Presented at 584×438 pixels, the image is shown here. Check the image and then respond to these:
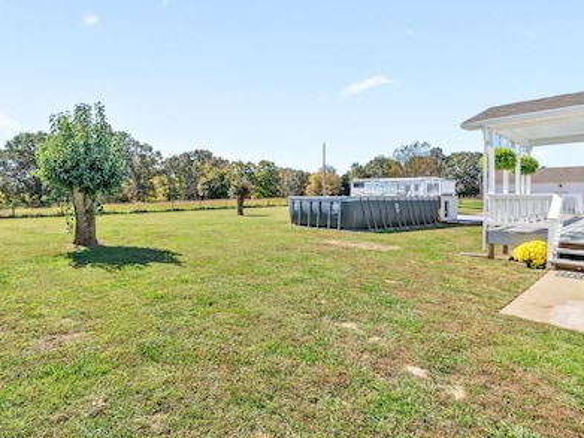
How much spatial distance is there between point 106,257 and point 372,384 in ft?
23.8

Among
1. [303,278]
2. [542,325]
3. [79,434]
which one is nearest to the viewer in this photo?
[79,434]

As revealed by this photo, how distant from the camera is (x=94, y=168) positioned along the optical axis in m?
9.03

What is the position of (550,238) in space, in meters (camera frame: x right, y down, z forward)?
(5.08, 0.34, 7.82)

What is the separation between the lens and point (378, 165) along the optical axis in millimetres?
59688

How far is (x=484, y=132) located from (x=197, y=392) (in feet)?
30.4

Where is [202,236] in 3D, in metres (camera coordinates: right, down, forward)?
(-3.20, 0.58, 12.69)

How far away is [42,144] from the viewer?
9121 millimetres

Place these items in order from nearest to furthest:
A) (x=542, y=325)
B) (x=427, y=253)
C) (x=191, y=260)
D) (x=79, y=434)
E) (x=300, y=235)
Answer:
(x=79, y=434)
(x=542, y=325)
(x=191, y=260)
(x=427, y=253)
(x=300, y=235)

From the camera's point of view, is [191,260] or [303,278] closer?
[303,278]

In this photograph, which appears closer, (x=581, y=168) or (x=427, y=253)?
(x=427, y=253)

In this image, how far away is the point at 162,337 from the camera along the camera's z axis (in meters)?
3.92

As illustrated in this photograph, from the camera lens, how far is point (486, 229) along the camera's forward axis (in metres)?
9.26

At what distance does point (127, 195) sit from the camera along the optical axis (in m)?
46.3

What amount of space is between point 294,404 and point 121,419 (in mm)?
1202

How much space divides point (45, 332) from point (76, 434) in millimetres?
2176

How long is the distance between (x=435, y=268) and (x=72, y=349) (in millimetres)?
6750

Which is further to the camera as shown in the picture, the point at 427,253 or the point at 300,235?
the point at 300,235

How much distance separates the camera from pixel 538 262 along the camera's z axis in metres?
7.91

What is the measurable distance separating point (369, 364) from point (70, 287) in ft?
16.2

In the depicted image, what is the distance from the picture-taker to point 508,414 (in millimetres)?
2744

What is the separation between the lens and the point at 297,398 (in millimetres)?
2843

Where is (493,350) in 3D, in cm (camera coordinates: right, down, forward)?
(193, 125, 384)
